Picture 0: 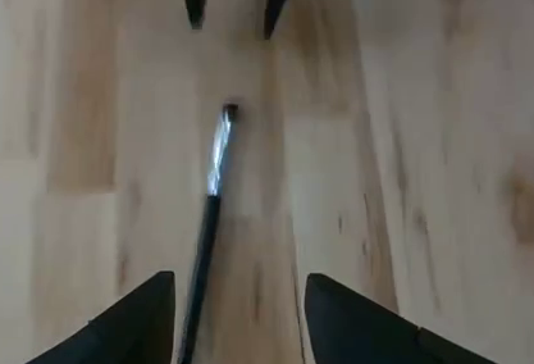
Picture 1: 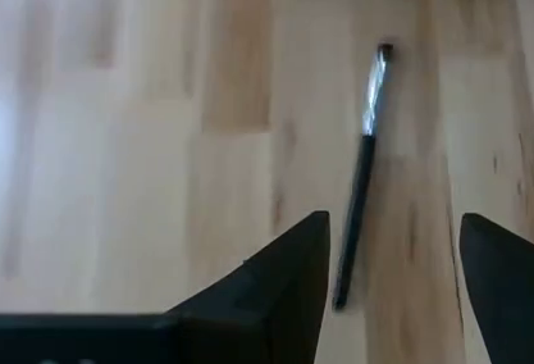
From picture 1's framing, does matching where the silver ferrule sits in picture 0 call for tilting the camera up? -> yes
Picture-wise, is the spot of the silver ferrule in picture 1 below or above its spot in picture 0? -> above
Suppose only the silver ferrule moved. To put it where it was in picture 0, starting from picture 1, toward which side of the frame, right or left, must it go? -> left
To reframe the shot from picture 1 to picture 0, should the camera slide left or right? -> right
